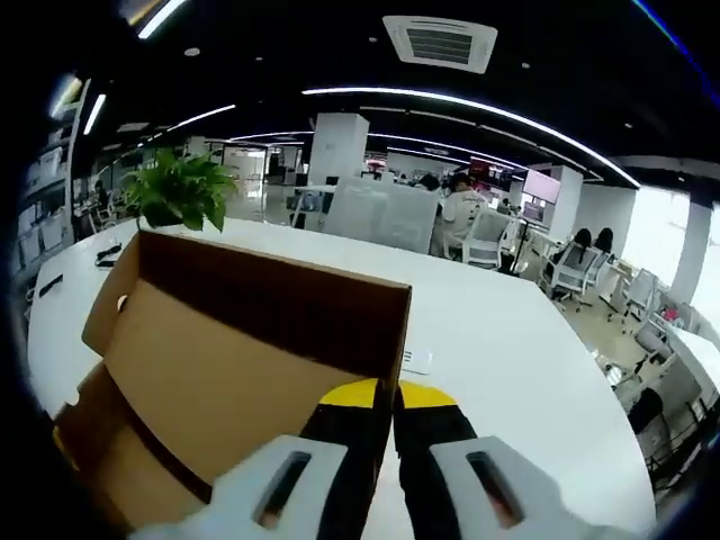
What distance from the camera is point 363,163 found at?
17.602 ft

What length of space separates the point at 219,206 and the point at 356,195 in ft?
1.97

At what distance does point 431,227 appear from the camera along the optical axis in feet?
3.05

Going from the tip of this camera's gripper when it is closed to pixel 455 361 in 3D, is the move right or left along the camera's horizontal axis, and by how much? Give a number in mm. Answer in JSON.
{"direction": "right", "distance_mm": 118}

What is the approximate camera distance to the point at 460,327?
467 millimetres

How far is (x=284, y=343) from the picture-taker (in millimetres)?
139

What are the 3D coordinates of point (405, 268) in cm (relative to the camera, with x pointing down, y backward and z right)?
(-1.7, -73.3, 8.2)

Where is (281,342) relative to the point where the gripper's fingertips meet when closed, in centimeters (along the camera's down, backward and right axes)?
(-1.1, -1.2, -7.4)

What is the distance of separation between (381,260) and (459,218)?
1.84m

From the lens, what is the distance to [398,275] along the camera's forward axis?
674 mm

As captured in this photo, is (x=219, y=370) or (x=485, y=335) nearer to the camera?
(x=219, y=370)

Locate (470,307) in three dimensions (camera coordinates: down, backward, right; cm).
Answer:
(8.5, -55.7, 22.9)

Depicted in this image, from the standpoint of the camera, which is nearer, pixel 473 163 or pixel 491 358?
pixel 491 358

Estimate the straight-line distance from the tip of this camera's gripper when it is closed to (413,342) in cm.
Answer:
29.2

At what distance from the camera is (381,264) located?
28.54 inches

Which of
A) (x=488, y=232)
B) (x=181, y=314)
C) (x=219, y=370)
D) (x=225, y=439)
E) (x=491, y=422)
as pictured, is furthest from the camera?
(x=488, y=232)

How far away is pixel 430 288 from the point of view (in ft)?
2.06

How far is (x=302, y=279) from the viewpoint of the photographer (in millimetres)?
133

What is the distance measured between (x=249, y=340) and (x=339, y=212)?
0.94 meters

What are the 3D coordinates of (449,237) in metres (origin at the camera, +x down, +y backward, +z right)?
(-0.378, -2.409, 0.743)

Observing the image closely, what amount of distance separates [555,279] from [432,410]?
287.1cm

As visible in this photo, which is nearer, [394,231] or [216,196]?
[216,196]

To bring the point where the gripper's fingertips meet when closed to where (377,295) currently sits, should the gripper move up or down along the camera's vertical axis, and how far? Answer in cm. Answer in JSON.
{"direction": "up", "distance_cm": 4.4}

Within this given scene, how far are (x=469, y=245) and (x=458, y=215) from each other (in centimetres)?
38.0

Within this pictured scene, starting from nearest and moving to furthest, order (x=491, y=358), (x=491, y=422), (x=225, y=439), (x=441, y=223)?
(x=225, y=439)
(x=491, y=422)
(x=491, y=358)
(x=441, y=223)

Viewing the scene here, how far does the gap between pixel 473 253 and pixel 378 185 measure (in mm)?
1529

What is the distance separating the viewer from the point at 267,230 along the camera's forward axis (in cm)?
90.5
